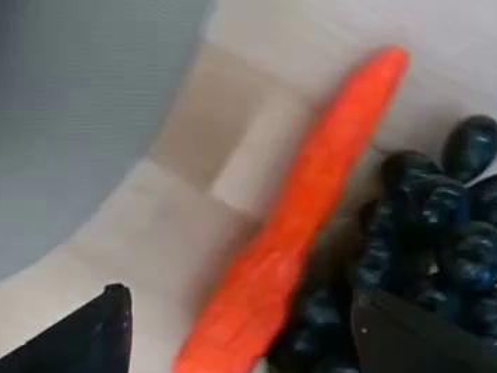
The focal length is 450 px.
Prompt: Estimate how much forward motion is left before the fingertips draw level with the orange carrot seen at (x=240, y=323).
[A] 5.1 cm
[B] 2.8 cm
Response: [A] 5.1 cm

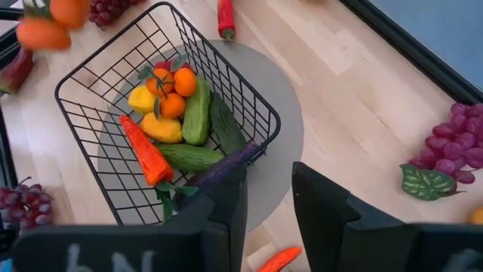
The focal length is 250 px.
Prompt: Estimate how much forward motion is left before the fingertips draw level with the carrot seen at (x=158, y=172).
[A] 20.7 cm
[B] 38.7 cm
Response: [A] 20.7 cm

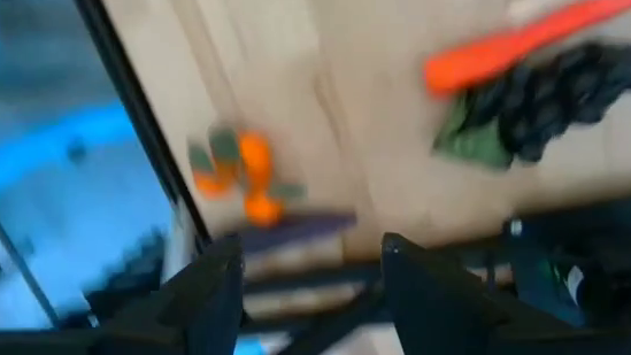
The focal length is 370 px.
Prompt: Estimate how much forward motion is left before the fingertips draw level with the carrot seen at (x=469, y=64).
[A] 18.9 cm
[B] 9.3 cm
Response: [A] 18.9 cm

